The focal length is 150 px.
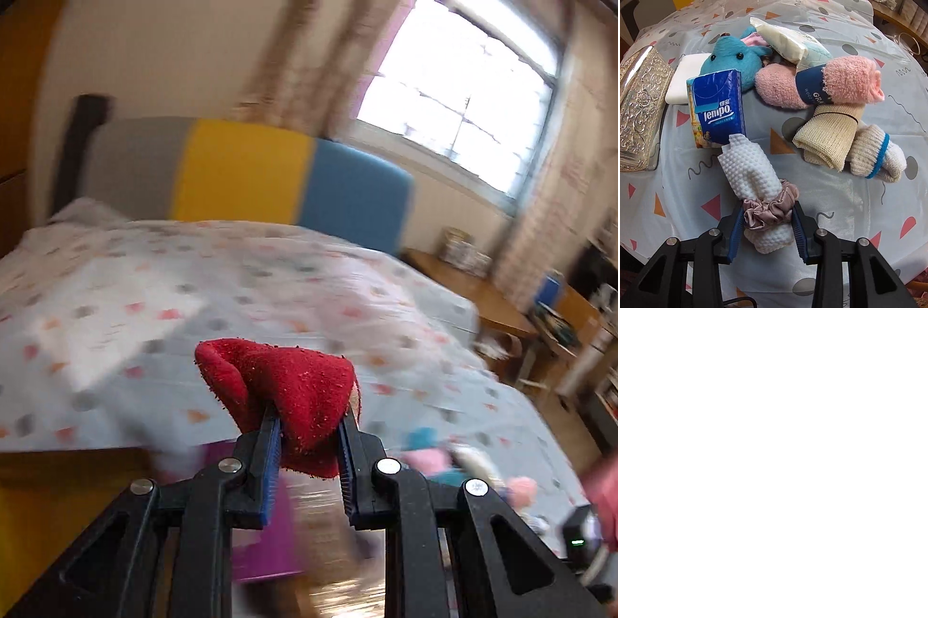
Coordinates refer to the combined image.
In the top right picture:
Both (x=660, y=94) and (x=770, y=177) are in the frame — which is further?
(x=660, y=94)

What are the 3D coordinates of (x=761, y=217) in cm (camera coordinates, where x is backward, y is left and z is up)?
(-9.8, 0.9, -4.5)

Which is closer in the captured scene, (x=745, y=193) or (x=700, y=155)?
(x=745, y=193)

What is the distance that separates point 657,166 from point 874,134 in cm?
24.7

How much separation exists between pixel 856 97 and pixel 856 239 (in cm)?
13.7

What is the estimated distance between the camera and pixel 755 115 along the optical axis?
158 mm

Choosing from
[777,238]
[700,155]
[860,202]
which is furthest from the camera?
[700,155]

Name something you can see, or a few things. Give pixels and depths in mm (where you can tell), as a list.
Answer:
- patterned tablecloth (841, 201): 129 mm
- beige roll (829, 137): 104 mm
- white wipes pack (790, 44): 112 mm
- ornate metal tissue box (628, 110)
- blue plush toy (733, 61): 122 mm
- blue band (882, 153)

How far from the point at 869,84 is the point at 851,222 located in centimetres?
12.9

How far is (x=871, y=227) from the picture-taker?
0.118 meters

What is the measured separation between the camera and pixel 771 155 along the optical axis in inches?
5.73

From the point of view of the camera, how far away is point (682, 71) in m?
0.156

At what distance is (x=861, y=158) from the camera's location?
10.5 centimetres

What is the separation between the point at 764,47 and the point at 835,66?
88 mm

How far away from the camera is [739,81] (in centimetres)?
11.1

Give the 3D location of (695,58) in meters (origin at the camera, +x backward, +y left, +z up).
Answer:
(-0.165, 0.117, 0.152)

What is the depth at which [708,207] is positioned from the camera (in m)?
0.134

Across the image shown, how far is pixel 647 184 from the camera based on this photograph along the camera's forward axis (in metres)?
0.145
